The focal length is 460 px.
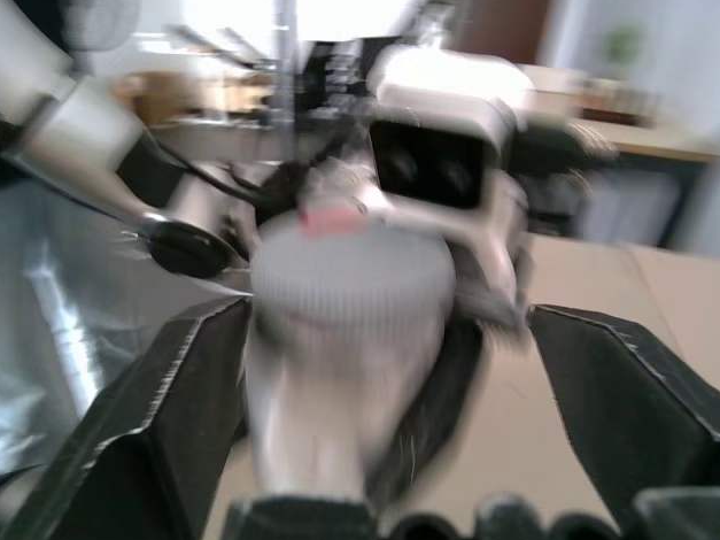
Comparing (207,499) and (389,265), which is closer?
(207,499)

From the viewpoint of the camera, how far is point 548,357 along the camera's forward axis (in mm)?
97

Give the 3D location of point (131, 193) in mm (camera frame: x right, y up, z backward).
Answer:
(-147, 49, -288)

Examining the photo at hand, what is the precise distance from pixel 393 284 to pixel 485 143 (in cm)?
5.3

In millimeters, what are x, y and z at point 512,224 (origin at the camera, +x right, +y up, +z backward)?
(49, 15, -147)

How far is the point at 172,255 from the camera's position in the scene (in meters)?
0.292

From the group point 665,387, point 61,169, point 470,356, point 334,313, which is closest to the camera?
point 665,387

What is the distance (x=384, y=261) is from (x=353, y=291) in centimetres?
2.0

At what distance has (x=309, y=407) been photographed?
0.329 feet

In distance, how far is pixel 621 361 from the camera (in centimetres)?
7.3

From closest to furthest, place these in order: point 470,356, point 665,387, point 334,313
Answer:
point 665,387, point 334,313, point 470,356

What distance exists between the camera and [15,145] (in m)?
0.248

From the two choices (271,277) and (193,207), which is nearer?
(271,277)

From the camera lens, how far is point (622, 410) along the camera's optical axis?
0.237 feet

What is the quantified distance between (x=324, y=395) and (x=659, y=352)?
0.208 ft

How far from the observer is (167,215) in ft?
0.948

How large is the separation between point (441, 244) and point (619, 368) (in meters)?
0.070

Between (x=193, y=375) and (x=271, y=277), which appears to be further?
(x=271, y=277)

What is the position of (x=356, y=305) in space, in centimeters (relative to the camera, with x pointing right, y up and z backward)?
(-0.1, -0.7, -9.2)

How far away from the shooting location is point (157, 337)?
7.3cm

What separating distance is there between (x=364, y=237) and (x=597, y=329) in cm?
6.8

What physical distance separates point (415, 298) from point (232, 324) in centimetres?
3.9

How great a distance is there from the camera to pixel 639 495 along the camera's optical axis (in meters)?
0.069
